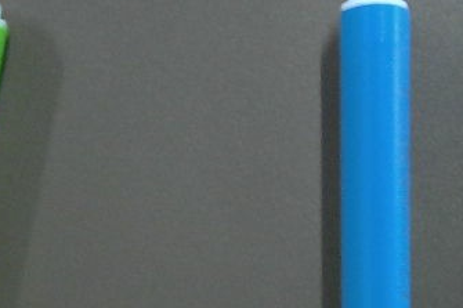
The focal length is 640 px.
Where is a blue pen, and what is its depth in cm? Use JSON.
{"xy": [376, 29], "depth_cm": 14.1}
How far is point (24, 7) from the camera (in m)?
0.158
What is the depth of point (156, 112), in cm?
15.8
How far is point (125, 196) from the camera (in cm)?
15.7
